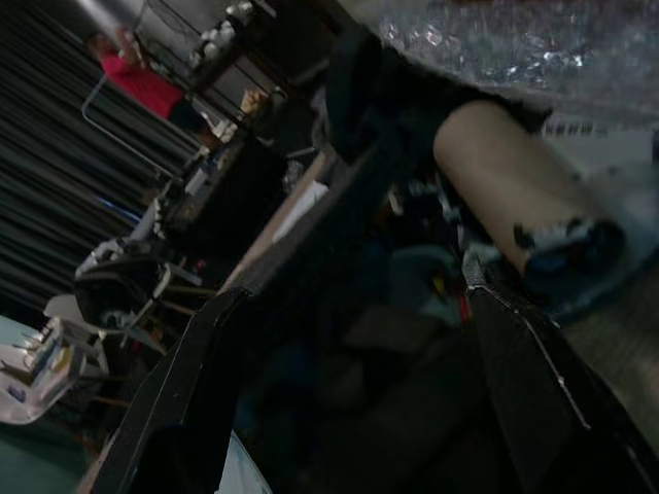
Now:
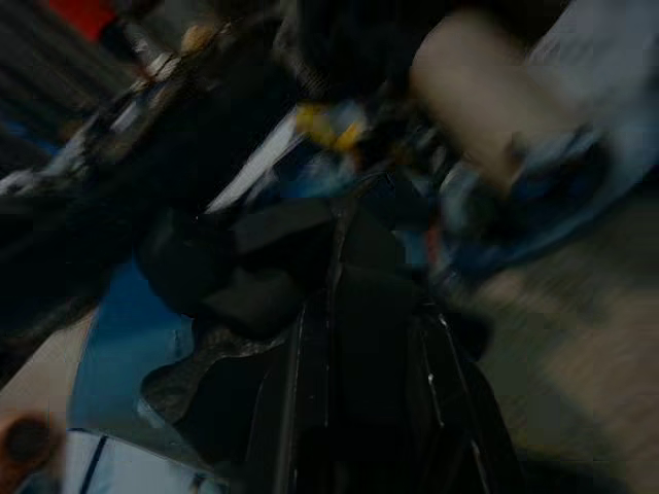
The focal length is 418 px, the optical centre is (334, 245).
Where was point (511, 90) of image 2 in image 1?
[517, 177]
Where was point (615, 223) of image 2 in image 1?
[638, 291]
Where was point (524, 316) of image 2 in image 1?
hidden
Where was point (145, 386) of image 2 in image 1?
on the gripper
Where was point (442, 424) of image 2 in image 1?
on the gripper
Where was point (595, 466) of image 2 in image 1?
out of view
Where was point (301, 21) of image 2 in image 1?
[331, 119]
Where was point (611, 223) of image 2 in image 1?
[634, 291]
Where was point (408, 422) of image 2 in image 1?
on the gripper
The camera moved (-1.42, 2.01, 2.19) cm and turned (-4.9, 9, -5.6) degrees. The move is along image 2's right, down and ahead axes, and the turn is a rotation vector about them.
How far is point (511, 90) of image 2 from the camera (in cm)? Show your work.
In image 1: (517, 177)
Lens distortion: small
Corrected for the turn = (517, 177) rotated by (4.9, -9, 5.6) degrees = (453, 159)
Disparity in y = 159 − 90 = 69 px
Pixels from centre = 159 − 245 = -86 px
Depth = (focal length × move down − pixels from centre × move ahead) / disparity = (418 × 2.01 − (-86) × 2.19) / 69 = (840.18 − (-188.34)) / 69 = 1028.52 / 69 = 14.9 cm
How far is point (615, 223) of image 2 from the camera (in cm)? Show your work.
In image 1: (638, 291)
Lens distortion: small
Corrected for the turn = (638, 291) rotated by (4.9, -9, 5.6) degrees = (542, 276)
Disparity in x = 542 − 615 = -73 px
Pixels from centre = 542 − 334 = 208 px
Depth = (focal length × move right − pixels from centre × move ahead) / disparity = (418 × (-1.42) − 208 × 2.19) / (-73) = (-593.56 − 455.52) / (-73) = -1049.08 / (-73) = 14.4 cm
